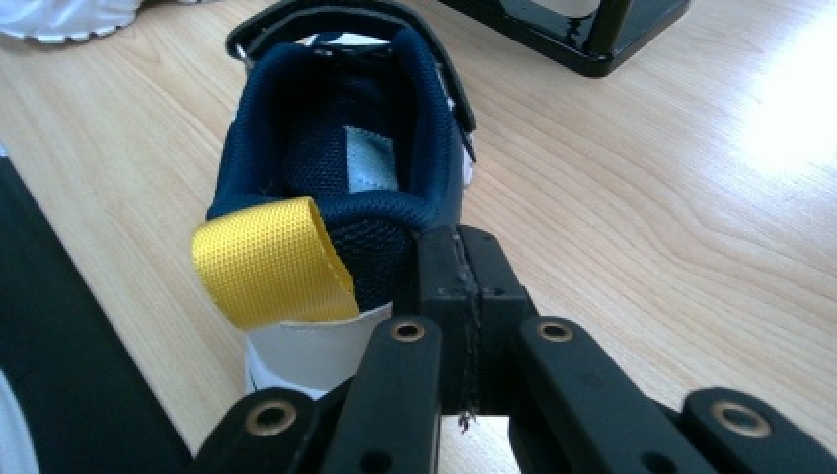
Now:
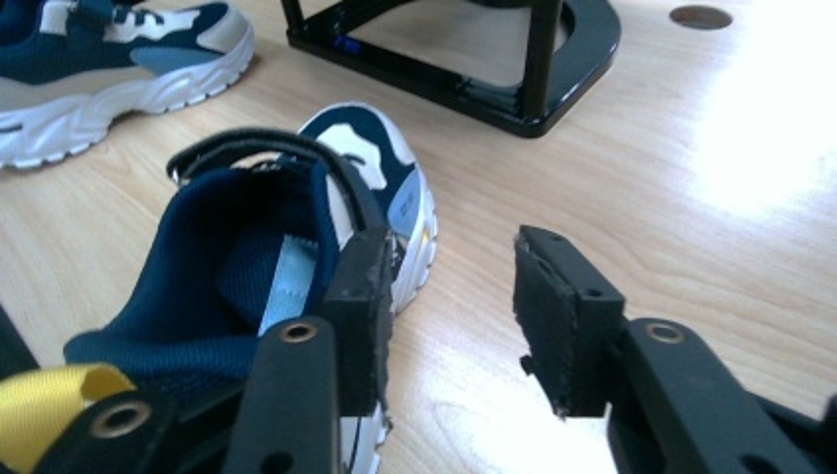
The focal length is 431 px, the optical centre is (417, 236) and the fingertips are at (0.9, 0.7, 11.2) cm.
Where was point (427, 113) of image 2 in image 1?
[481, 37]
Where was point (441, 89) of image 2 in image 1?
[501, 13]
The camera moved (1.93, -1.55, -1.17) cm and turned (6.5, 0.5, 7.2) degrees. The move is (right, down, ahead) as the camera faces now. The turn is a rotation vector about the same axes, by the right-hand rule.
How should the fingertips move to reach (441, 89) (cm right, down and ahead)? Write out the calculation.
Same point in image 1: (501, 13)
Lens distortion: small
Corrected for the turn = (501, 13) rotated by (-6.5, -0.5, -7.2) degrees = (469, 64)
Shift in x = 469 − 441 = 28 px
Pixels from centre = 469 − 417 = 52 px
Depth = (focal length × move right − pixels from centre × move ahead) ÷ shift = (431 × 1.93 − 52 × (-1.17)) ÷ 28 = (831.83 − (-60.84)) ÷ 28 = 892.67 ÷ 28 = 31.9 cm
Right of the camera = (x − centre x) × depth ÷ focal length = (441 − 417) × 31.9 ÷ 431 = 1.8 cm
Down from the camera = (y − centre y) × depth ÷ focal length = (89 − 236) × 31.9 ÷ 431 = -10.9 cm
Offset = (right, down, depth) − fingertips = (1.8, -10.9, 31.9) − (0.9, 0.7, 11.2) = (0.9, -11.6, 20.7) cm
Would closing now pinch that exact spot? no
